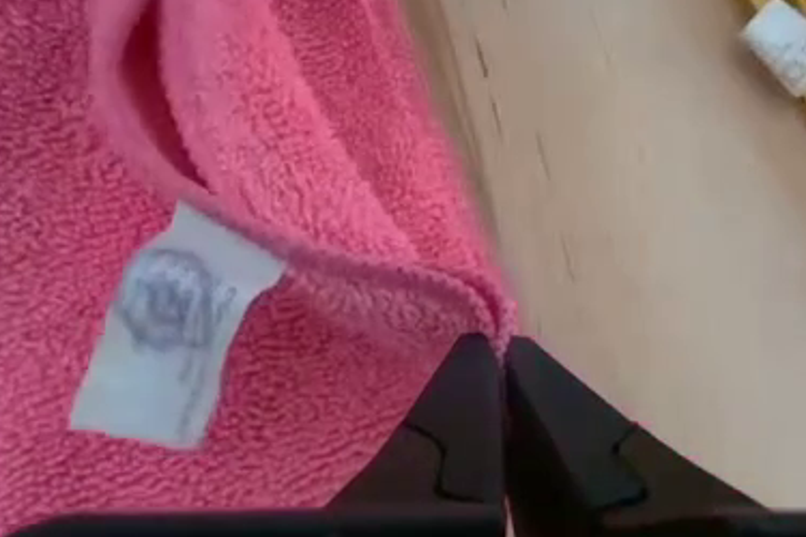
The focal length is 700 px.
The true length of the white tag at <198, 273>, not its pixel size, is 4.1 centimeters.
The pink towel at <78, 46> and the white tag at <198, 273> are 6.3 centimeters apart.
The width of the white tag at <198, 273> is 2.1 centimeters.
The z-distance from the camera to the white tag at <198, 273> is 11.8 centimeters.
